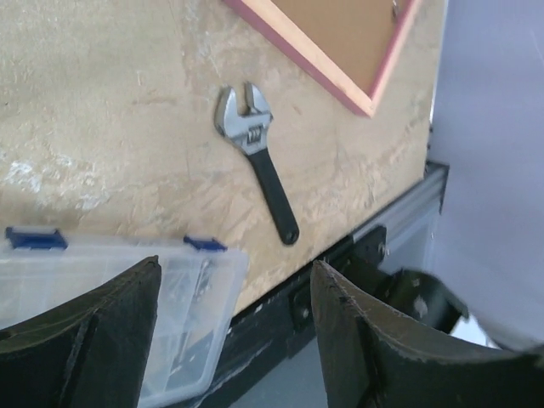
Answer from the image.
### Which is farther out, pixel (268, 83) or pixel (513, 57)?
pixel (513, 57)

### What is the distance between pixel (508, 197) and pixel (402, 155), measured point to point?
about 21.4 cm

### is pixel (393, 258) further away than 40 cm from cam
yes

### Would pixel (508, 197) be more than 30 cm from the camera in this shot?
yes

### Does pixel (402, 155) sit beyond the 34 cm mark from the camera?
yes

### What's the camera depth reading for pixel (391, 320)?
about 8.8 cm

### How far does the camera sit from pixel (20, 145)?
about 20.2 cm

